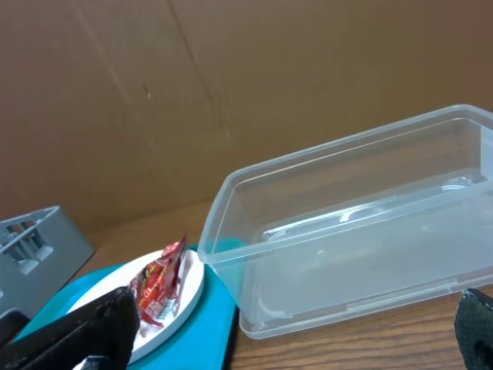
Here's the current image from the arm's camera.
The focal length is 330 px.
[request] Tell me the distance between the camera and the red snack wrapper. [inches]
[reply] 15.0 inches
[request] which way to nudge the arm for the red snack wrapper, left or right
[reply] Left
